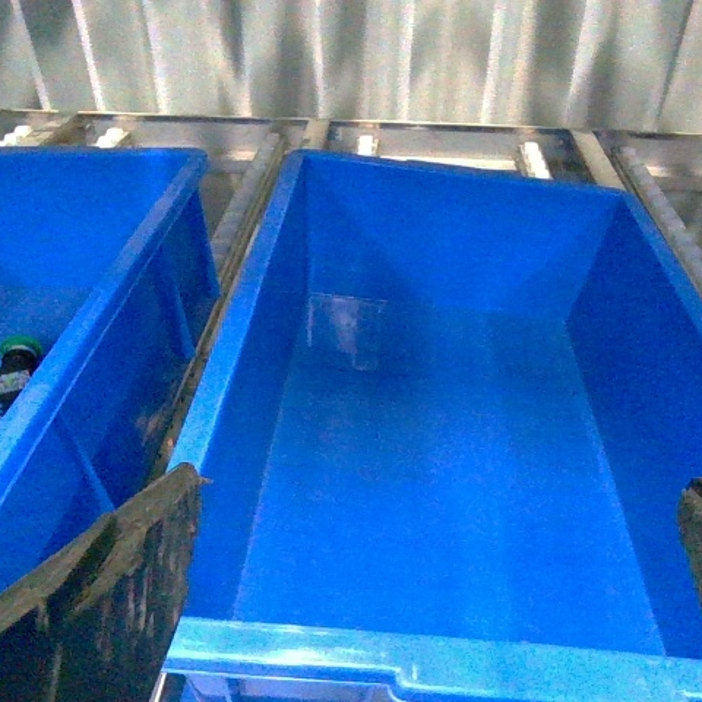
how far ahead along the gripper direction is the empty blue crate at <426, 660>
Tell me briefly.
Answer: That'd be 5.5 cm.
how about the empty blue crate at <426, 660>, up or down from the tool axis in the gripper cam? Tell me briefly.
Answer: Down in the wrist-cam view.
